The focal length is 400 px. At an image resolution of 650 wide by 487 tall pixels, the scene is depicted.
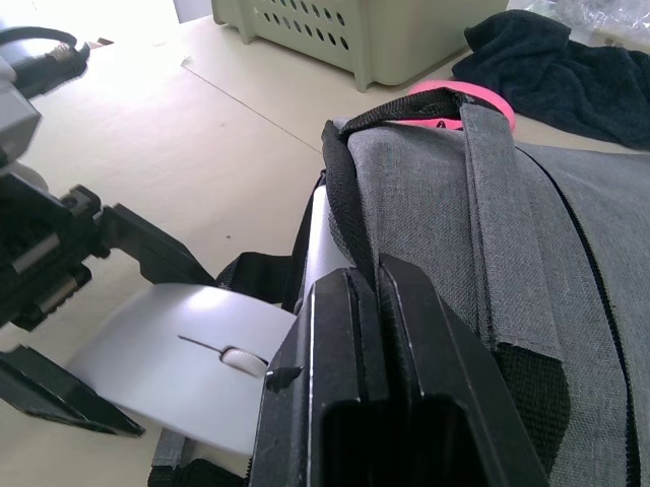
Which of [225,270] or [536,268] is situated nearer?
[536,268]

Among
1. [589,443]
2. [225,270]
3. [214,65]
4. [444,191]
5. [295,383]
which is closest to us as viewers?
[295,383]

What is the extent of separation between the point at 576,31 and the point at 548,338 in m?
0.43

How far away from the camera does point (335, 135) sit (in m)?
0.14

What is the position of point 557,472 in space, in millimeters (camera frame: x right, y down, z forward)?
(48, 48, 81)

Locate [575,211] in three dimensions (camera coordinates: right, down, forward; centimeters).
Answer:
(8.5, -1.0, 13.3)

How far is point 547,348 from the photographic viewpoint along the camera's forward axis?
0.270ft

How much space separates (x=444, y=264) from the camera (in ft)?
0.34

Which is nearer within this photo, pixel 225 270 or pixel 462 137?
pixel 462 137

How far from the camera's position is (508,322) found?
3.35 inches

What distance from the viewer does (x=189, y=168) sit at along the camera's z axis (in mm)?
346

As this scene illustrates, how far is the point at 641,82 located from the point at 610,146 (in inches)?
2.44

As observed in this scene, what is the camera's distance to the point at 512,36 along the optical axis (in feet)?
1.22

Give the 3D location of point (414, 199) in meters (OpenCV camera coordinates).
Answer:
(0.026, -0.012, 0.116)

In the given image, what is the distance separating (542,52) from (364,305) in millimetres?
400

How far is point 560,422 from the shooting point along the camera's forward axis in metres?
0.08

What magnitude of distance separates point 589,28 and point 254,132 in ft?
1.13

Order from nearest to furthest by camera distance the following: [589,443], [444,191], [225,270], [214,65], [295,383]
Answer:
[295,383], [589,443], [444,191], [225,270], [214,65]

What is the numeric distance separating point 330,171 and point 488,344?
0.06 m

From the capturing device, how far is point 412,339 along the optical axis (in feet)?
0.21

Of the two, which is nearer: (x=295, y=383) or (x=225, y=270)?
(x=295, y=383)

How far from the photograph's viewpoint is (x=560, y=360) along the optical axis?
82 millimetres
